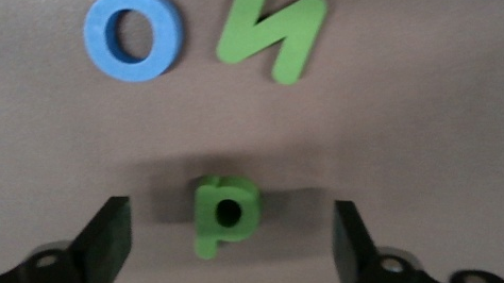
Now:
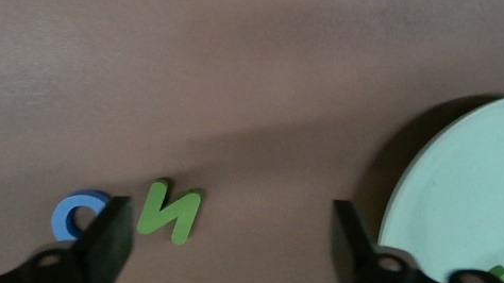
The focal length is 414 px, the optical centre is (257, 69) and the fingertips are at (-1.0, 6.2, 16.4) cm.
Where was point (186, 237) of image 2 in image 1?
[298, 74]
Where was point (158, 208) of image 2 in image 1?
[252, 20]
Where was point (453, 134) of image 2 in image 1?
out of view
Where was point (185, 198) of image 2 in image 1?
[300, 4]
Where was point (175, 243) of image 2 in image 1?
[280, 81]
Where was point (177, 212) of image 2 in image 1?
[284, 28]
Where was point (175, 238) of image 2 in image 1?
[280, 74]
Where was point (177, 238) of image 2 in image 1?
[282, 74]
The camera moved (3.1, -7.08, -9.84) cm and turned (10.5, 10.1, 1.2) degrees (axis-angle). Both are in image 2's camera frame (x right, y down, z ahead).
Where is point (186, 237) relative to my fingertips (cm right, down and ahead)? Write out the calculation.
In image 1: (298, 74)
Lens distortion: small
Corrected for the turn = (298, 74) rotated by (-10.5, -10.1, -1.2) degrees = (226, 151)
Shift in y = 151 − 237 = -86 px
Pixels from centre = 151 − 69 = 82 px
Depth = (focal length × move down − pixels from centre × move ahead) ÷ shift = (414 × (-7.08) − 82 × (-9.84)) ÷ (-86) = (-2931.12 − (-806.88)) ÷ (-86) = -2124.24 ÷ (-86) = 24.7 cm
Right of the camera = (x − centre x) × depth ÷ focal length = (186 − 257) × 24.7 ÷ 414 = -4.2 cm
Down from the camera = (y − centre y) × depth ÷ focal length = (237 − 69) × 24.7 ÷ 414 = 10.0 cm
Offset = (right, down, depth) − fingertips = (-4.2, 10.0, 24.7) − (-1.0, 6.2, 16.4) = (-3.2, 3.8, 8.3) cm
Between the fingers? no
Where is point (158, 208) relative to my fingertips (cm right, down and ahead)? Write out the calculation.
In image 1: (252, 20)
Lens distortion: small
Corrected for the turn = (252, 20) rotated by (-10.5, -10.1, -1.2) degrees = (178, 97)
Shift in y = 97 − 208 = -111 px
Pixels from centre = 97 − 69 = 28 px
Depth = (focal length × move down − pixels from centre × move ahead) ÷ shift = (414 × (-7.08) − 28 × (-9.84)) ÷ (-111) = (-2931.12 − (-275.52)) ÷ (-111) = -2655.6 ÷ (-111) = 23.9 cm
Right of the camera = (x − centre x) × depth ÷ focal length = (158 − 257) × 23.9 ÷ 414 = -5.7 cm
Down from the camera = (y − centre y) × depth ÷ focal length = (208 − 69) × 23.9 ÷ 414 = 8.0 cm
Offset = (right, down, depth) − fingertips = (-5.7, 8.0, 23.9) − (-1.0, 6.2, 16.4) = (-4.7, 1.8, 7.5) cm
Between the fingers? no
